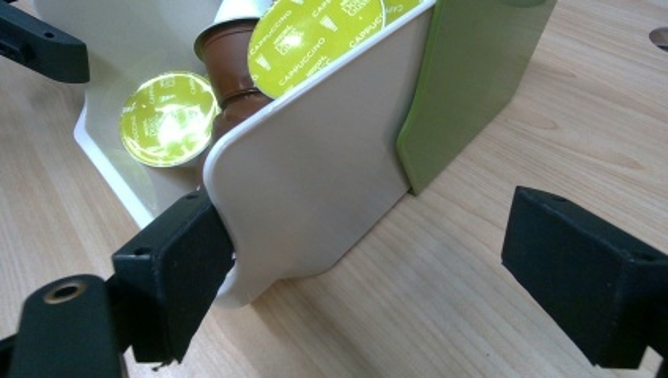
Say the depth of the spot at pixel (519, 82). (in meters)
0.231
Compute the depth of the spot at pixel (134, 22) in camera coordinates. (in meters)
0.167
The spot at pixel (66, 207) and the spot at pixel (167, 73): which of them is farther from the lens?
spot at pixel (66, 207)
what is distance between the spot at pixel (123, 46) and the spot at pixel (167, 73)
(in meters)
0.023
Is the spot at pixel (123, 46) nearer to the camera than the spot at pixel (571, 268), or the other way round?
spot at pixel (571, 268)
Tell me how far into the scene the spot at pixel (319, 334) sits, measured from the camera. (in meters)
0.155
